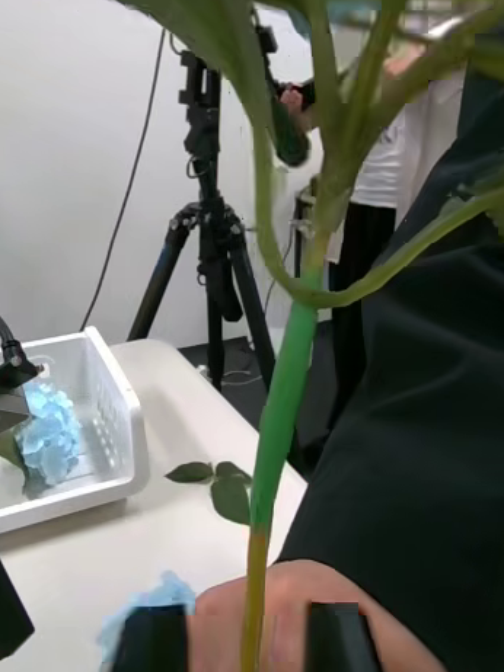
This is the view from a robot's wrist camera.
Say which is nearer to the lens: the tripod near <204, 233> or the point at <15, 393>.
point at <15, 393>
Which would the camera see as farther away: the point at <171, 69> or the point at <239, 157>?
point at <239, 157>
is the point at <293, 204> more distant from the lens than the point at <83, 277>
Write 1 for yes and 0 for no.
1
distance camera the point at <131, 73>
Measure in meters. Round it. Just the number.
1.9
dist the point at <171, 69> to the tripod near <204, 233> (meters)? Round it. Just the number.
1.1
